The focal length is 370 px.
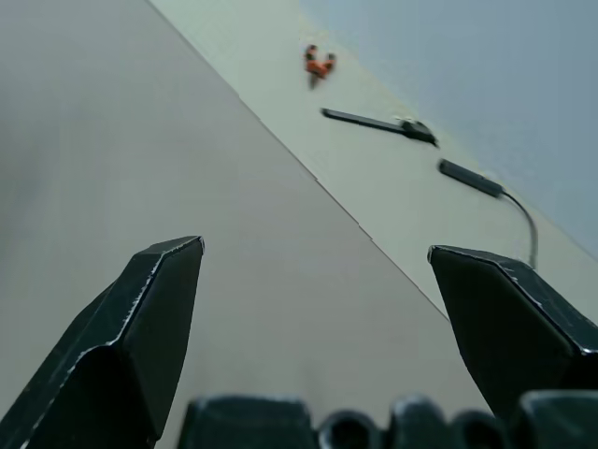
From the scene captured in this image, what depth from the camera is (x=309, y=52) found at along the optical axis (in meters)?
0.490

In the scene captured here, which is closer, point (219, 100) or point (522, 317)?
point (522, 317)

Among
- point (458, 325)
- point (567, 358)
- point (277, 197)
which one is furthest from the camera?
point (277, 197)

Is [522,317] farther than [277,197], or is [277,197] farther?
[277,197]

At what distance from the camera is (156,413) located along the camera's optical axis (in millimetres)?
67

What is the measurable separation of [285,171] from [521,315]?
30.3cm

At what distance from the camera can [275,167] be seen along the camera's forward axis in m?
0.356

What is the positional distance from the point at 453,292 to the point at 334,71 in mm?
457

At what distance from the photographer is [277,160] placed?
36.3cm

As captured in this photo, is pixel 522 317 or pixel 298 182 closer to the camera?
pixel 522 317

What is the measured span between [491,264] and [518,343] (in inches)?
0.62

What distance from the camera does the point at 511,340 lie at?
69 millimetres

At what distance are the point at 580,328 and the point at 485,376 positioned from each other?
0.024 m

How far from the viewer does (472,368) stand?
83mm

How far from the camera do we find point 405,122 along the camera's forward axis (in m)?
0.468

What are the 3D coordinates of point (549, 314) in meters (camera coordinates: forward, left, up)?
(0.063, -0.044, -0.016)

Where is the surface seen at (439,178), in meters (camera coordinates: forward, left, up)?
(0.437, -0.172, 0.054)

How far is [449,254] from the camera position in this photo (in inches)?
3.67

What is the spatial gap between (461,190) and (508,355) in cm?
40.4

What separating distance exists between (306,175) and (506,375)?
0.993 feet

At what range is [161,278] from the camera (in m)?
0.071

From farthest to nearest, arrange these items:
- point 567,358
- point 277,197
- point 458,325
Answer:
1. point 277,197
2. point 458,325
3. point 567,358

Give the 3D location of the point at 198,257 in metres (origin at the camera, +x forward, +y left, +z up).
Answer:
(0.103, 0.027, -0.009)
